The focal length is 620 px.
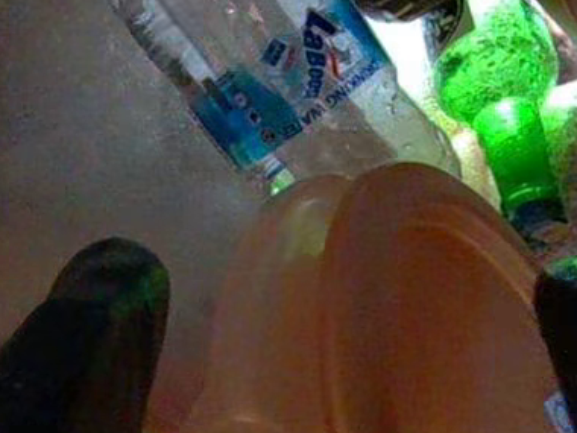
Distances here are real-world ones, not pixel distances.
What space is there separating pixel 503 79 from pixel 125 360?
293 mm

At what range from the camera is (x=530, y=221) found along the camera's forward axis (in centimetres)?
31.0

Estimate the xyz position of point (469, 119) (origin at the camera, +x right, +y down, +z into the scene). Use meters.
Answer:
(0.101, -0.053, 0.342)

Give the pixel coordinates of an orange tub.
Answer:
(422, 407)

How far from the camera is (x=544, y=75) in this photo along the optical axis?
12.73 inches

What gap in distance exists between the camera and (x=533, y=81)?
0.323 m

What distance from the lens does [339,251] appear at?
105 millimetres

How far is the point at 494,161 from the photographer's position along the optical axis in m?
0.329

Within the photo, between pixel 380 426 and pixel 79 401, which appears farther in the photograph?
pixel 380 426

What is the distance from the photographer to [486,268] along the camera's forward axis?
6.05 inches

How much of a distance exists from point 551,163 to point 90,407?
11.91 inches

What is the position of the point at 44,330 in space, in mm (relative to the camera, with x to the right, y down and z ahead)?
(-28, 13, 71)

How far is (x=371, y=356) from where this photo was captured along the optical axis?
0.310ft

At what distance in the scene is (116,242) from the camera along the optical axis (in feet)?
0.324

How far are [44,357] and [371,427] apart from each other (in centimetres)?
4.6

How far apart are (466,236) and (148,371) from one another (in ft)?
0.293
